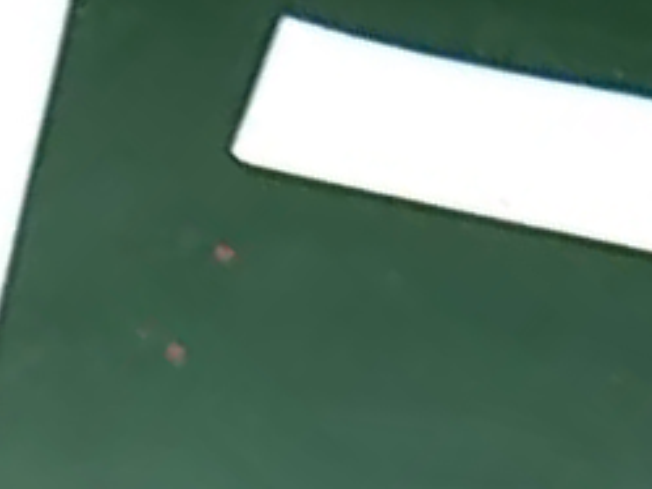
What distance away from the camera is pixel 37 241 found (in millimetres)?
528

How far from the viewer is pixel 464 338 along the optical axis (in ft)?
1.677

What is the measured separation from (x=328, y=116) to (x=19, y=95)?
0.095 meters

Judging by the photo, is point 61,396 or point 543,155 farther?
point 543,155

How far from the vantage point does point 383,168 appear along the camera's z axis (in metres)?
0.548

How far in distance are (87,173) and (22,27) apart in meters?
0.066

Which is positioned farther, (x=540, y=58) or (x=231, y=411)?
(x=540, y=58)

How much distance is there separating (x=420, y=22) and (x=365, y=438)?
167 millimetres

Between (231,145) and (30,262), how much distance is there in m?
0.072

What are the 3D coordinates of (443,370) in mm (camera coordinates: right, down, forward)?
(33, 35, 506)

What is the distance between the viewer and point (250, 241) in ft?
1.747

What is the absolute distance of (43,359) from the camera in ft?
1.644

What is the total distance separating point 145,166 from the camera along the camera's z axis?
1.792 ft

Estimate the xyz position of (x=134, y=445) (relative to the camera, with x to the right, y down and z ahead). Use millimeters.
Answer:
(-51, 54, 485)

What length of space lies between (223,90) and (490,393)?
134 millimetres

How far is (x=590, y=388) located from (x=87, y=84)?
183 mm

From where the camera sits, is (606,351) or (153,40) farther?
(153,40)

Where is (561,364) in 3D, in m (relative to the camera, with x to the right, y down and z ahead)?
(0.066, 0.033, 0.508)

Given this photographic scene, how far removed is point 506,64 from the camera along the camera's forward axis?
1.928 ft

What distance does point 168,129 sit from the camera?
1.822ft

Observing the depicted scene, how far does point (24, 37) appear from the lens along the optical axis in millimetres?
580
